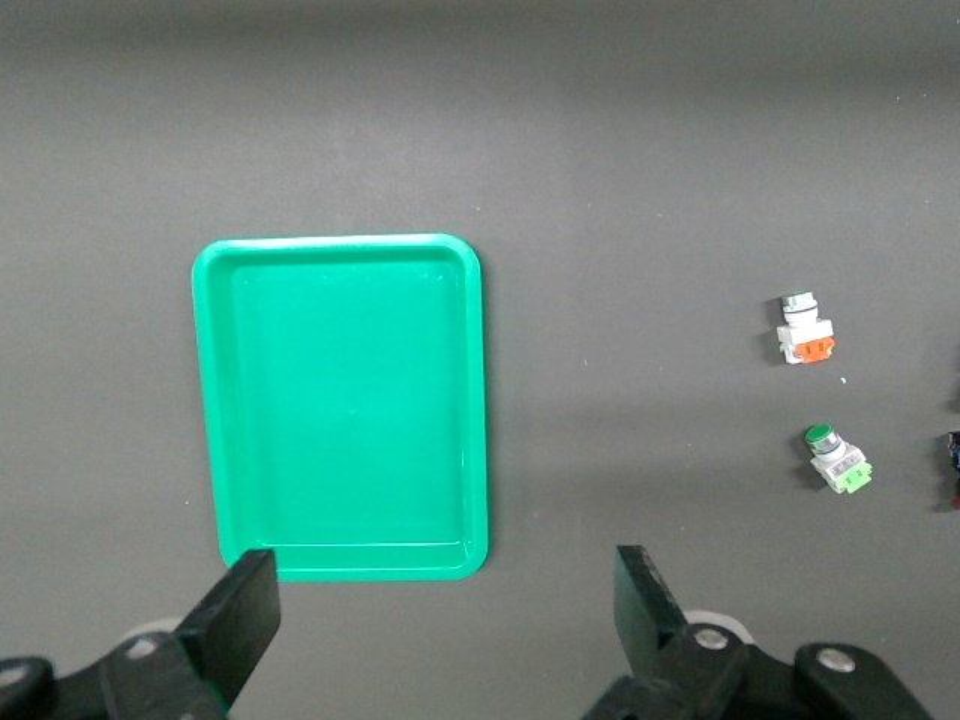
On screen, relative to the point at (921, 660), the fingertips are higher.
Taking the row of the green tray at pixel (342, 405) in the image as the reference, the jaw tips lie below it.
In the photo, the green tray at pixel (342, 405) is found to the left of the gripper.
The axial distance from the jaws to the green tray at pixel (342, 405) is 40.5 cm.
